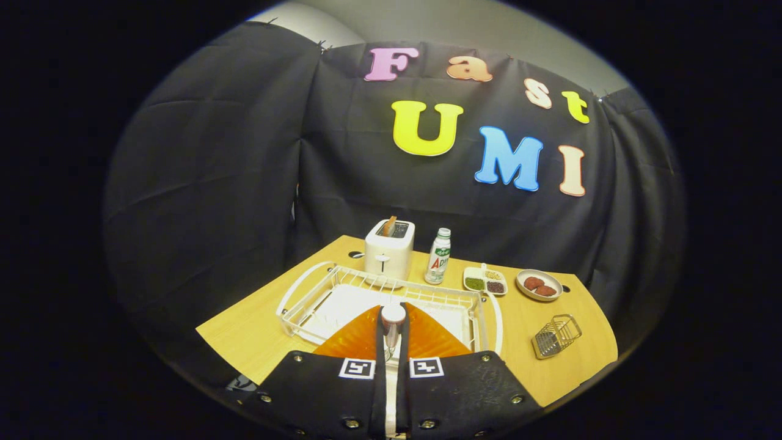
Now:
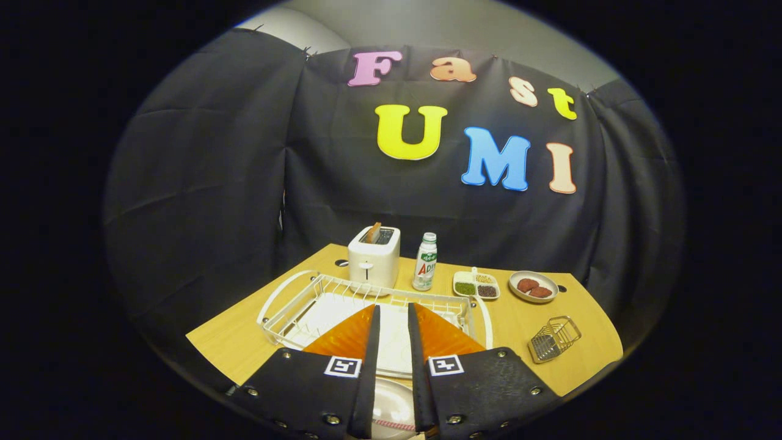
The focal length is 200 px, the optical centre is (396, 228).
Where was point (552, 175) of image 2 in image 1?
[563, 177]
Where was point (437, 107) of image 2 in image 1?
[453, 105]
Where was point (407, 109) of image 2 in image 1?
[423, 105]
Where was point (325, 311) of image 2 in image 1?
[342, 303]
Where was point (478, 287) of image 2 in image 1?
[487, 283]
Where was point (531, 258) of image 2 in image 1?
[539, 257]
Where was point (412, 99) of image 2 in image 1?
[428, 97]
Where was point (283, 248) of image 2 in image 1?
[295, 239]
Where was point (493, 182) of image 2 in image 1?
[506, 181]
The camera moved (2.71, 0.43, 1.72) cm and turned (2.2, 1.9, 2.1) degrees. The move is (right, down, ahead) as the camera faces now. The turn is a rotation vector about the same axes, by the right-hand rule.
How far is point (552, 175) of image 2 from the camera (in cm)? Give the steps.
Match in image 1: (563, 177)
Lens distortion: too large to triangulate
Depth ≈ 72.9 cm
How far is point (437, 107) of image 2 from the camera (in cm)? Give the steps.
Match in image 1: (453, 105)
Lens distortion: too large to triangulate
Depth ≈ 75.0 cm
